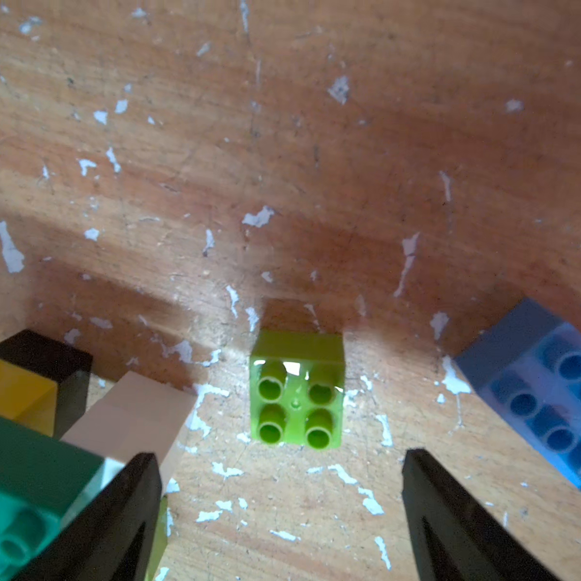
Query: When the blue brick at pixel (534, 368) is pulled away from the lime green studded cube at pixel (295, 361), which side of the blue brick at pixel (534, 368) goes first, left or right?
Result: Right
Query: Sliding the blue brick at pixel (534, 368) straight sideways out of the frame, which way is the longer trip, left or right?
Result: Left
